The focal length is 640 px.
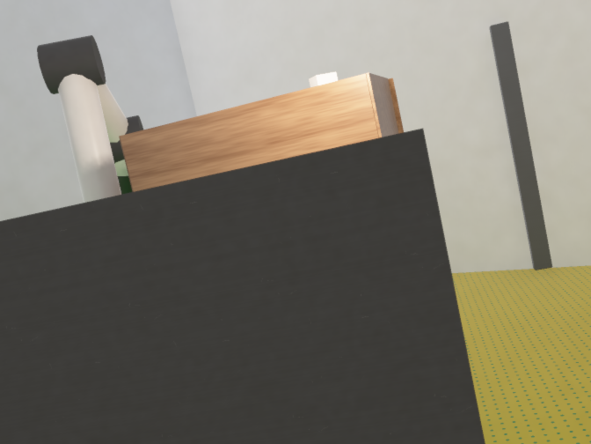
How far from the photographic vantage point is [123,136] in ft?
3.487

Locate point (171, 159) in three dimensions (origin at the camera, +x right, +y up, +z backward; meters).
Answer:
(-0.200, 0.100, -1.043)

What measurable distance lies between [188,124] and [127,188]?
0.514 metres

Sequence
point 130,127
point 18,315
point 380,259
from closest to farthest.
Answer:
point 380,259 → point 18,315 → point 130,127

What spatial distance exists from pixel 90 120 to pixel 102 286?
2.449 ft

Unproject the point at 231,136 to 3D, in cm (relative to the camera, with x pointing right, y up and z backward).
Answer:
(-10.0, 13.3, -100.6)

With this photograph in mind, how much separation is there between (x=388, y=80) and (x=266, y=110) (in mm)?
239

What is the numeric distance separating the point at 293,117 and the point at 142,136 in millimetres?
259

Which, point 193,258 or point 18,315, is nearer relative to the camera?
point 193,258

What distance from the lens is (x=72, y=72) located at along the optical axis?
4.082 ft

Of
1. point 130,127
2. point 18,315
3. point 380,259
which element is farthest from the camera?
point 130,127

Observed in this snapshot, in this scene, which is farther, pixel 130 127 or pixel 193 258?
pixel 130 127

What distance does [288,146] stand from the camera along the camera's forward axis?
0.981 meters

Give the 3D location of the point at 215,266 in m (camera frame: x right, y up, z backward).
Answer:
(-0.070, -0.039, -0.563)

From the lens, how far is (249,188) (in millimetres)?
548

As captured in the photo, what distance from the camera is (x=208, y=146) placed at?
1.020 meters

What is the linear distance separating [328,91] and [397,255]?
47.0cm

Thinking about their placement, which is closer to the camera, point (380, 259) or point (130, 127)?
point (380, 259)

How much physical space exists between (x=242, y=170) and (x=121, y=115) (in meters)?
0.925

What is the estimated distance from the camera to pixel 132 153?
1063mm

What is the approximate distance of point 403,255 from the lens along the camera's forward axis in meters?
0.534

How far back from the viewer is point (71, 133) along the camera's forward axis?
1250mm

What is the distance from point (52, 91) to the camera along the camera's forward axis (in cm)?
126.8
